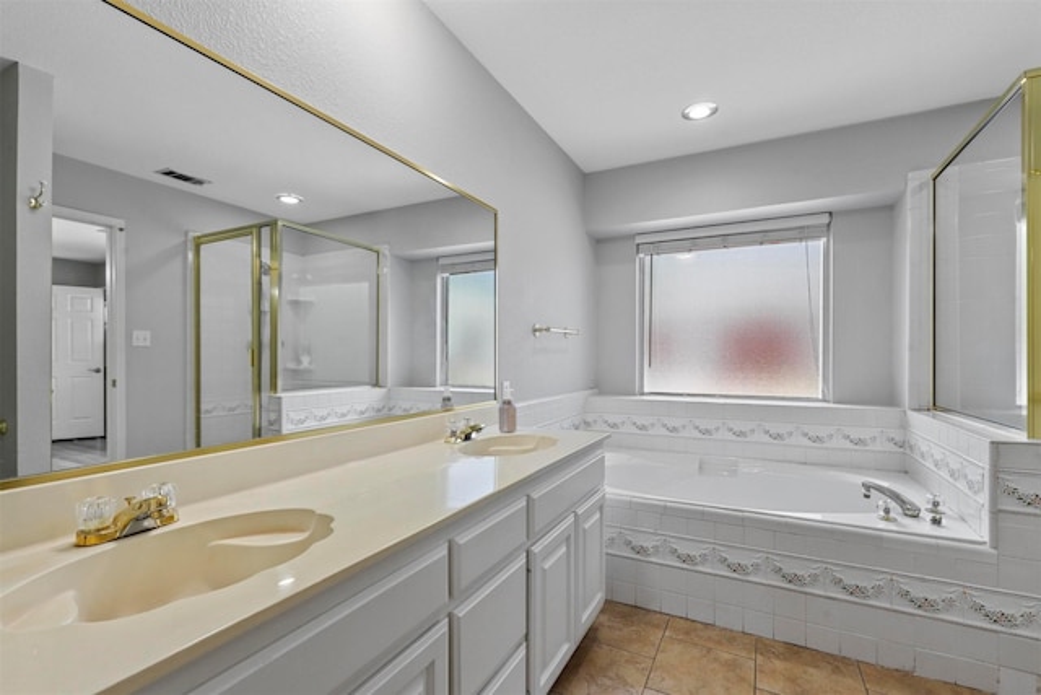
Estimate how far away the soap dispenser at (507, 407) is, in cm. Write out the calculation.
Endpoints: (508, 381), (507, 433)
True size ≈ 22.5 cm
Apparent size = sqrt((508 - 507)^2 + (433 - 381)^2) = 52 px
Focal length ≈ 470 px
Depth = focal length * true size / apparent size = 470 * 22.5 / 52 = 203.4 cm
